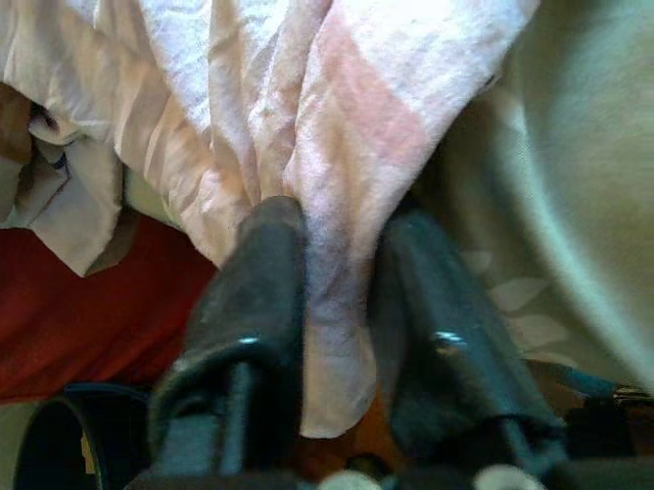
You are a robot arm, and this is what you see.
Question: What's the depth of point (120, 15) in this frame? Tell me briefly.
Answer: 15.4 centimeters.

Question: What's the depth of point (305, 85) in this frame? Tell me briefly.
Answer: 8.2 centimeters.

Question: What's the depth of point (314, 273) in this frame? Tell me briefly.
Answer: 8.2 centimeters.

Question: What's the depth of point (288, 256) in this frame? Tell me briefly.
Answer: 6.6 centimeters.

Question: What's the depth of point (594, 36) in this frame? Tell me briefly.
Answer: 6.5 centimeters.

